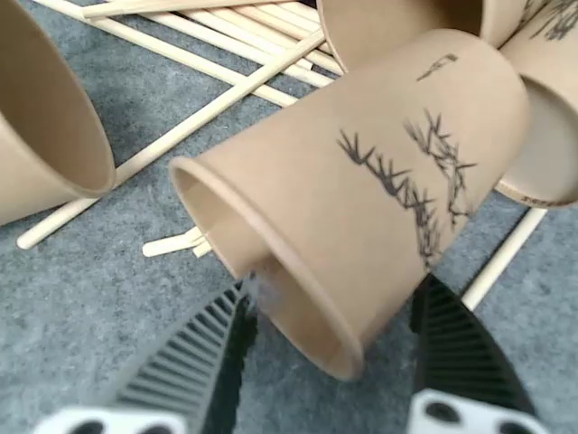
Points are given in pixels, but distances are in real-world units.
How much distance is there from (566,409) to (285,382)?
0.106 meters

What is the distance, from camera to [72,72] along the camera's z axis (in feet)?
0.523

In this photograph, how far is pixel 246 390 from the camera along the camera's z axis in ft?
0.480

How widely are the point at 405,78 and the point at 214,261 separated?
0.312 ft

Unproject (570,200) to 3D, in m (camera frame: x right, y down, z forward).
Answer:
(0.097, -0.006, 0.140)

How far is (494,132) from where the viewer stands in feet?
0.367

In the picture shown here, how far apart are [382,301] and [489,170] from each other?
0.051 m

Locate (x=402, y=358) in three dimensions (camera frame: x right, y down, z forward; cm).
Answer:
(4.3, 5.2, 15.2)

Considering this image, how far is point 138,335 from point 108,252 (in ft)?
0.112

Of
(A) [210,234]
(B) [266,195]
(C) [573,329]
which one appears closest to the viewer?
(B) [266,195]

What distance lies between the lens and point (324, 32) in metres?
0.182

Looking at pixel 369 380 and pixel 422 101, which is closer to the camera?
pixel 422 101

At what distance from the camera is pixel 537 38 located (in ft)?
0.410

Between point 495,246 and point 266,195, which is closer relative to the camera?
point 266,195

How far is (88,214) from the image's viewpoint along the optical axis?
162 millimetres

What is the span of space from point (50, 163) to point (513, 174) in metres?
0.172

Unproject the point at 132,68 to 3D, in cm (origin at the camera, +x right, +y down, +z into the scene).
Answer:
(-6.8, -6.5, 17.9)

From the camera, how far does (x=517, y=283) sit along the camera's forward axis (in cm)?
16.4

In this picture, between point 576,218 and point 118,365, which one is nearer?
point 118,365

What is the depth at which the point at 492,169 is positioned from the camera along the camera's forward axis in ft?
0.374

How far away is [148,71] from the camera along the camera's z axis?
179mm

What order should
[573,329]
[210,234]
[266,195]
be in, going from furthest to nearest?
[573,329], [210,234], [266,195]

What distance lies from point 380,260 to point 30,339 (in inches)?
5.23
